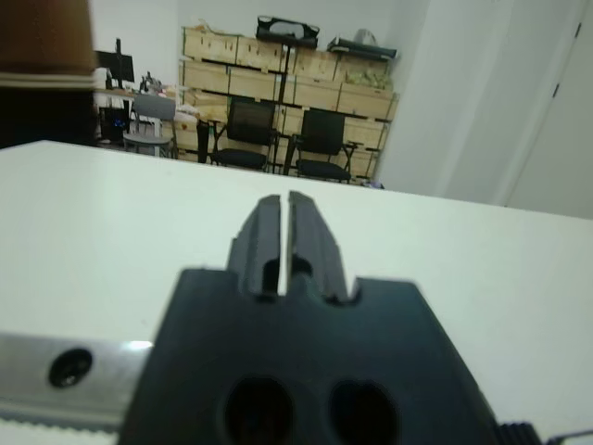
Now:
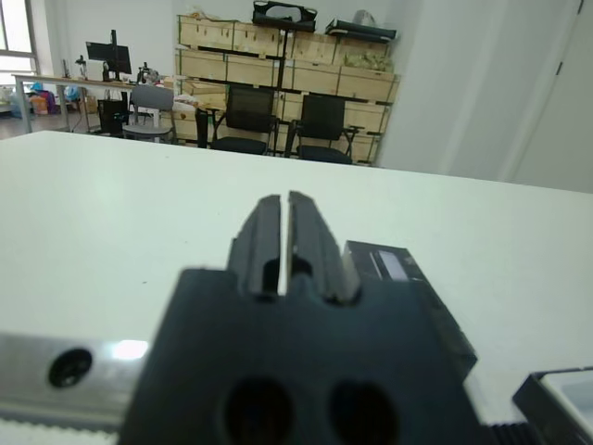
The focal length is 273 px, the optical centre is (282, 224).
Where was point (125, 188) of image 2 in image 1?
[123, 210]
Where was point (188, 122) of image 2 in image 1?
[189, 133]
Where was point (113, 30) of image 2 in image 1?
[118, 39]
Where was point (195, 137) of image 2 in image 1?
[195, 148]
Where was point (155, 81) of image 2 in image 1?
[157, 90]
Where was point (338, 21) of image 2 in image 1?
[340, 39]
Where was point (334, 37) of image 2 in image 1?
[336, 54]
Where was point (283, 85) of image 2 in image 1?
[285, 100]
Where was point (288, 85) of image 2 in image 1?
[289, 100]
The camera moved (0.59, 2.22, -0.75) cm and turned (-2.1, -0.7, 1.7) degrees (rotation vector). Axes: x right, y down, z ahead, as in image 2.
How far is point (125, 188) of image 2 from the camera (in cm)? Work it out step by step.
Same point in image 1: (123, 210)
Lens distortion: small
Corrected for the turn = (123, 210) rotated by (2.1, 0.7, -1.7) degrees = (127, 205)
Parallax in y = 205 - 188 = 17 px
Pixels from centre = 205 - 224 = -19 px
Depth = (focal length * move down - pixels from centre * move ahead) / parallax = (273 * 2.22 - (-19) * (-0.75)) / 17 = (606.06 - 14.25) / 17 = 591.81 / 17 = 34.8 cm
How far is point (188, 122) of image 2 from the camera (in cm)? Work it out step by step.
Same point in image 1: (189, 133)
Lens distortion: small
Corrected for the turn = (189, 133) rotated by (2.1, 0.7, -1.7) degrees = (189, 125)
Parallax in y = 125 - 122 = 3 px, too small to triangulate
Estimated depth ≈ 254.3 cm
